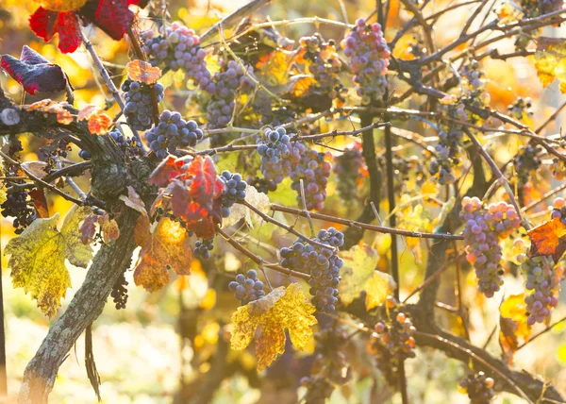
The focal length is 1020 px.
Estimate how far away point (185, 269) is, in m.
1.455
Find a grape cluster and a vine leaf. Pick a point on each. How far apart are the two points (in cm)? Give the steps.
Grape cluster: pixel (487, 239), depth ≈ 171.8 cm
Vine leaf: pixel (274, 323), depth ≈ 152.4 cm
Offset in the image plane ≈ 37.7 cm
Depth offset = 171.8 − 152.4 = 19.4 cm
Total distance = √(offset in the image plane² + depth offset²) = √(37.7² + 19.4²) = 42.4 cm
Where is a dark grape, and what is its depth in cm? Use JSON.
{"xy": [318, 266], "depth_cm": 151.7}
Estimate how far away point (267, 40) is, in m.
1.992
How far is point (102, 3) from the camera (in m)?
1.381
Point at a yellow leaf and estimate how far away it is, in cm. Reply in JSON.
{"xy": [48, 258], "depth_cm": 151.9}
